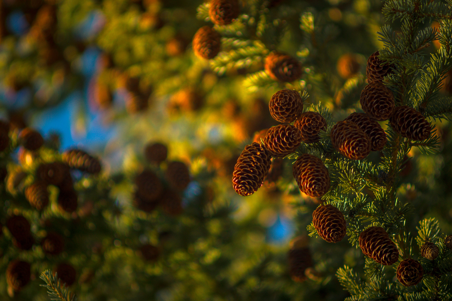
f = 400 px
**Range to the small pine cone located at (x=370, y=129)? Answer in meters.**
0.314

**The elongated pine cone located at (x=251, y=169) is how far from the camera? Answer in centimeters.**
32.1

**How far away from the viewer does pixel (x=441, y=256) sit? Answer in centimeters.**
32.0

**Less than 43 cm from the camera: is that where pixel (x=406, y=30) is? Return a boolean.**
true

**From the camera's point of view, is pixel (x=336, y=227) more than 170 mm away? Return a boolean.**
true

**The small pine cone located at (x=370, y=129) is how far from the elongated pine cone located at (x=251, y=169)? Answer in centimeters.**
9.9

